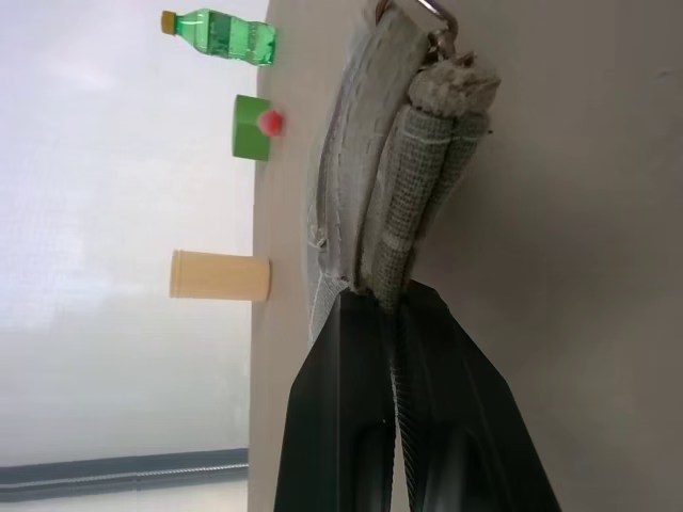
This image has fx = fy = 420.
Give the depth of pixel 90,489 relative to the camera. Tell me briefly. Estimated at 67 cm.
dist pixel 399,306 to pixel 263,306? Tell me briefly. Straight line: 50 cm.
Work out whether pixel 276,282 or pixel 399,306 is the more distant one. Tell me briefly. Pixel 276,282, it's more distant.
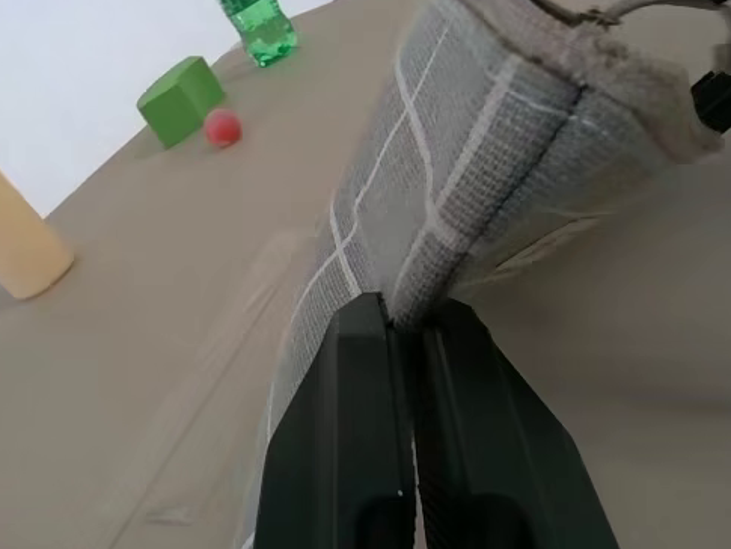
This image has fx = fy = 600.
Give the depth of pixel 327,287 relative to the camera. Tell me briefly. Estimated at 13 cm.
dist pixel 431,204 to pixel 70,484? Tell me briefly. Straight line: 25 cm.
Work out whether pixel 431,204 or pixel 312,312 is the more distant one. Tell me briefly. Pixel 312,312, it's more distant.
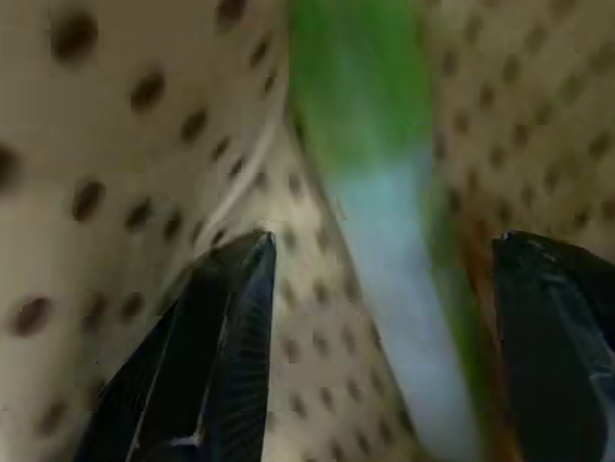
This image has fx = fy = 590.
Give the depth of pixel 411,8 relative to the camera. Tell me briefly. Estimated at 10 cm.
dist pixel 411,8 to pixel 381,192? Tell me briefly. Straight line: 4 cm.
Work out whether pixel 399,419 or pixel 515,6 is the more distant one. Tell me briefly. Pixel 399,419, it's more distant.
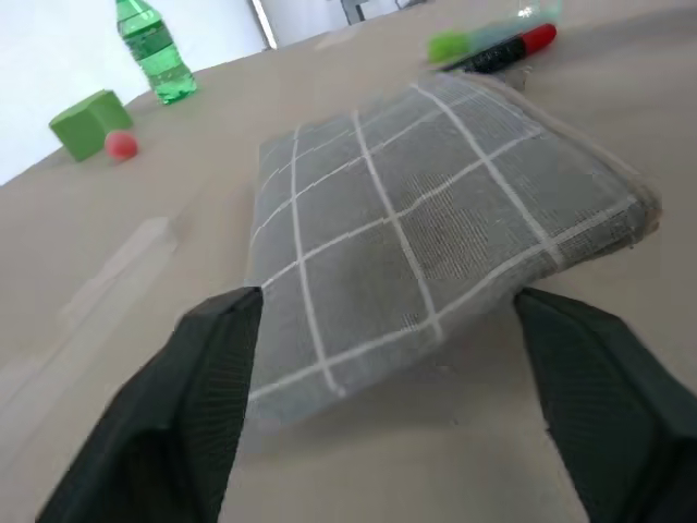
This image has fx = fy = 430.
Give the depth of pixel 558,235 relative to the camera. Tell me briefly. Estimated at 11 cm.
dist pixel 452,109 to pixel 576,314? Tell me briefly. Straight line: 13 cm.
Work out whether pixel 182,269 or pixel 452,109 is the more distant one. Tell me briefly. Pixel 182,269, it's more distant.
